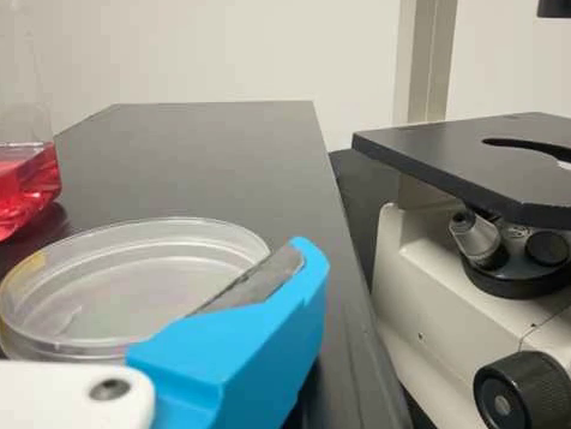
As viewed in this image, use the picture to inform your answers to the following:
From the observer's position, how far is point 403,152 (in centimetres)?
32.0

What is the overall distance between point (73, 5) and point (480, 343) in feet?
3.085

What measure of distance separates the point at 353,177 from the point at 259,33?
1.287 feet

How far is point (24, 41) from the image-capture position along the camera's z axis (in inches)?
11.15

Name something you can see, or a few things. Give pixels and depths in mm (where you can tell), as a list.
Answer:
- black raised shelf (218, 149): 436 mm
- microscope (520, 270): 312 mm
- clear petri dish (122, 280)

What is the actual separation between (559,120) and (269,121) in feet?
0.881

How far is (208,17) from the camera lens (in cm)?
97.1

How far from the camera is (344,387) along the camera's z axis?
0.525 ft

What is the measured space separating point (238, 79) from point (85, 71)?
0.949ft

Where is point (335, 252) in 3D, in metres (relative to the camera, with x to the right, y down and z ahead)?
(0.024, 0.018, 0.246)

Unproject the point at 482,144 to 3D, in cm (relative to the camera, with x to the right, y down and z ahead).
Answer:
(12.7, -4.5, 33.3)

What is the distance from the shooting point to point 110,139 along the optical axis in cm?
47.2

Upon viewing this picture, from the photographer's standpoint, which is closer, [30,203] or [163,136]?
[30,203]

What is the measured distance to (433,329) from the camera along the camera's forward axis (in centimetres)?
36.7

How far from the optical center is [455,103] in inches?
39.40

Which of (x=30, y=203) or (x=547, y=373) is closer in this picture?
(x=547, y=373)

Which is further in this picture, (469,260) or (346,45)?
(346,45)

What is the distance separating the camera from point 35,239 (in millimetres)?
272
